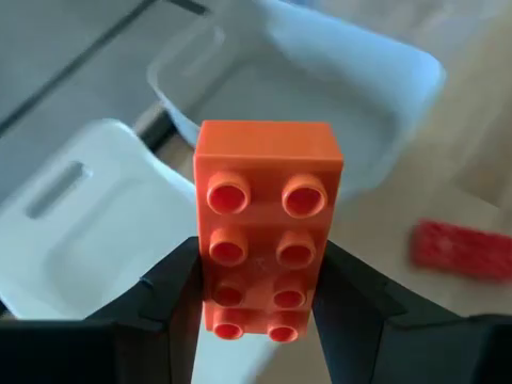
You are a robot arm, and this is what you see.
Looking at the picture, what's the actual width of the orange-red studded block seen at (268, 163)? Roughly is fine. 3 centimeters
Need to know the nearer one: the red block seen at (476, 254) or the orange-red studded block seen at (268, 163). The orange-red studded block
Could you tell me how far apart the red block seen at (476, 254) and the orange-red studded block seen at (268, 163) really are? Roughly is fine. 24 centimeters
